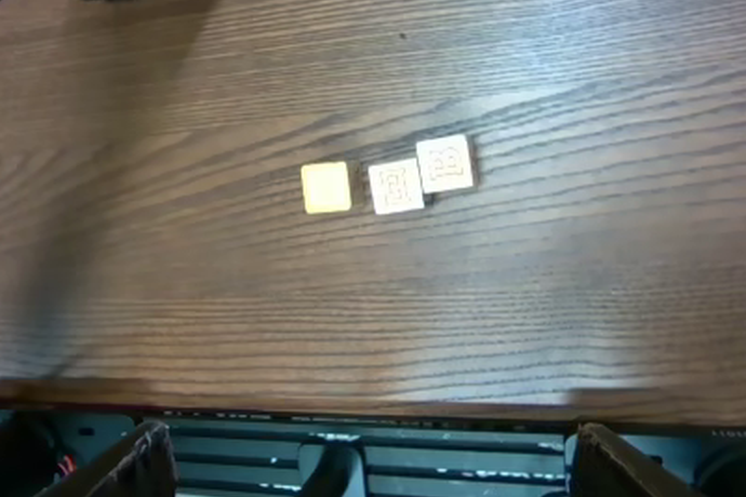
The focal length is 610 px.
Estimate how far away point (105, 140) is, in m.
0.451
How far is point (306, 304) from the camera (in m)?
0.420
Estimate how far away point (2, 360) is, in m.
0.510
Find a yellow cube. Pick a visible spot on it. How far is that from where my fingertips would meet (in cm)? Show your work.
Where the fingertips would meet: at (367, 457), depth ≈ 9.5 cm
Yellow cube: at (326, 175), depth ≈ 37.4 cm
Ahead = object depth − fingertip depth = 37.4 − 9.5 = 27.9 cm
Right of the fingertips ≈ -2.6 cm
Down from the fingertips ≈ -7.2 cm
Straight-line distance = √(ahead² + right² + down²) = √(27.9² + (-2.6)² + (-7.2)²) = 28.9 cm
